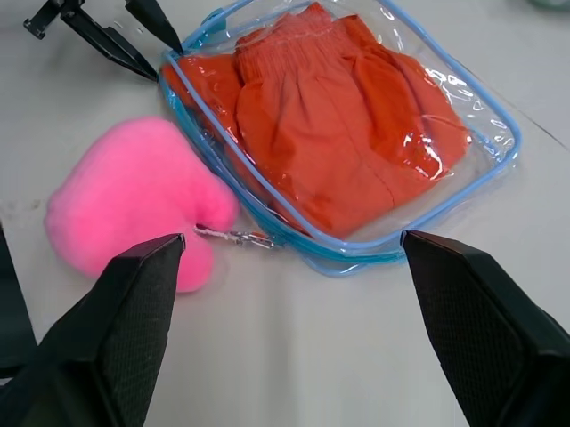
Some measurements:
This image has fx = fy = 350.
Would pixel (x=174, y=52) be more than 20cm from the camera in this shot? yes
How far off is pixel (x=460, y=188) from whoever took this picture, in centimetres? 25.7cm
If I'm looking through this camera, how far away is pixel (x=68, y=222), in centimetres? 16.2cm
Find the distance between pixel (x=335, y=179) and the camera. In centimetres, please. 23.2cm
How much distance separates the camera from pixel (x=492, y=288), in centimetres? 6.5cm
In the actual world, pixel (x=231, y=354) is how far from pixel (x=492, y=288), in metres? 0.169m
